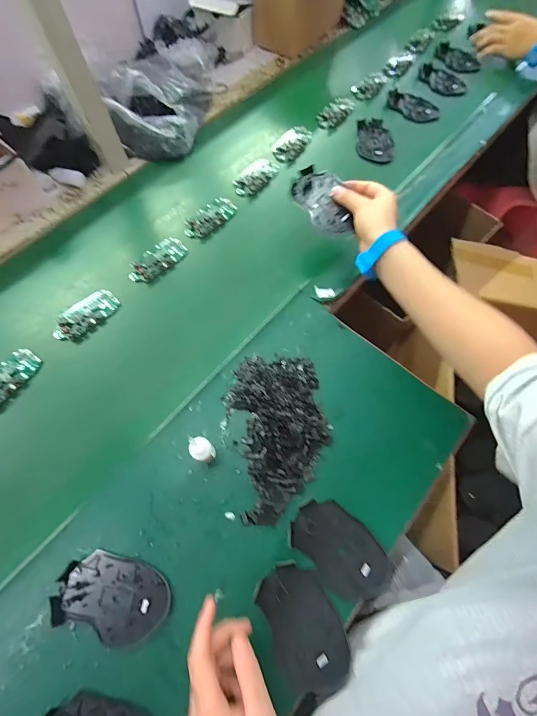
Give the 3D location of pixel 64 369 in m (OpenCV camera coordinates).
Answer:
(-0.291, 0.017, 0.467)

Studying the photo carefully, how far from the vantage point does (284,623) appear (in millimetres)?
341

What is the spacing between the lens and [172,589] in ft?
1.155

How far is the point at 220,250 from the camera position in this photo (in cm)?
54.7

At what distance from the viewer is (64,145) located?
56.2 centimetres

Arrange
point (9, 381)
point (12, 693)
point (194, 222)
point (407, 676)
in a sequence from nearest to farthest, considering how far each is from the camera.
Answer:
point (407, 676) < point (12, 693) < point (9, 381) < point (194, 222)

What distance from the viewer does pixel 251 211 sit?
1.901ft

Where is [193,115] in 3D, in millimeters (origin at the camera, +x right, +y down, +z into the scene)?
(-140, -450, 607)

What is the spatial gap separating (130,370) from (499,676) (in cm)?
46.7

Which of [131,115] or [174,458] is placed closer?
[174,458]

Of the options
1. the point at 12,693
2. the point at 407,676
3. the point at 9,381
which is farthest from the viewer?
the point at 9,381

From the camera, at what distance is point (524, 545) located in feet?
0.854

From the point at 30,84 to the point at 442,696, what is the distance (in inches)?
40.99

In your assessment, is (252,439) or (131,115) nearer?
(252,439)

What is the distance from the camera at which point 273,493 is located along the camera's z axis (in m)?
0.389

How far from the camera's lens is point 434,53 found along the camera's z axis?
779mm

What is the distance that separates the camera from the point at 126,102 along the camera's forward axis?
574mm

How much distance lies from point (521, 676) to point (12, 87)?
1.039 m

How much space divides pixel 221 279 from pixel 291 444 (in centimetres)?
28.4

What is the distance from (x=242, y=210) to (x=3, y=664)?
0.661 metres

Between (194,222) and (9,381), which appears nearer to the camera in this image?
(9,381)

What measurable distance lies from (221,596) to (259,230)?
1.700 ft

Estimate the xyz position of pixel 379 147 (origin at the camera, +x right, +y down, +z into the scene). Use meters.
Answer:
(0.219, -0.418, 0.648)
